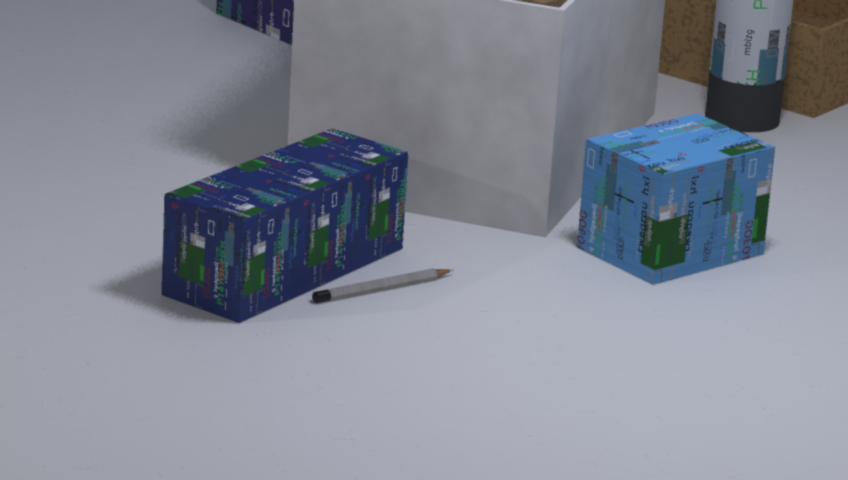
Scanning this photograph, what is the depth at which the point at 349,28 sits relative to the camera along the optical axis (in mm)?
2123

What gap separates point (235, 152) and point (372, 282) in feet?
0.916

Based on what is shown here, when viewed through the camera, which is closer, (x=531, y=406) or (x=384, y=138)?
(x=531, y=406)

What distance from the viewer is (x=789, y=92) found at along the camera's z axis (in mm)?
2414

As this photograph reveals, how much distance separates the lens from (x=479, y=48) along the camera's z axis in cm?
209.5

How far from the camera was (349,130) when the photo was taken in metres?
2.151

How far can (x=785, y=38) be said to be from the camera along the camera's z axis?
7.705 ft

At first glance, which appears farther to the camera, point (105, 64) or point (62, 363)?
point (105, 64)

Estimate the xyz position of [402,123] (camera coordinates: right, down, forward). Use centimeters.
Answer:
(-1.5, -8.4, 213.5)

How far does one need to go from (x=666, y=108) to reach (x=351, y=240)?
0.458 m

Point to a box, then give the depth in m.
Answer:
[675,197], 2.041 m

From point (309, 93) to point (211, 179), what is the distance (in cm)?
18.5

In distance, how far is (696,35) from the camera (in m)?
2.456

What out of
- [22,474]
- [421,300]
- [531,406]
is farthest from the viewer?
[421,300]

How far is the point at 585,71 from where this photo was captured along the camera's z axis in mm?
2153

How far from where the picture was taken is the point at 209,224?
1944 mm

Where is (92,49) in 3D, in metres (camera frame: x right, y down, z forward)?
(-0.274, -0.157, 2.458)

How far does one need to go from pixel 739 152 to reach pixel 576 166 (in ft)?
0.491
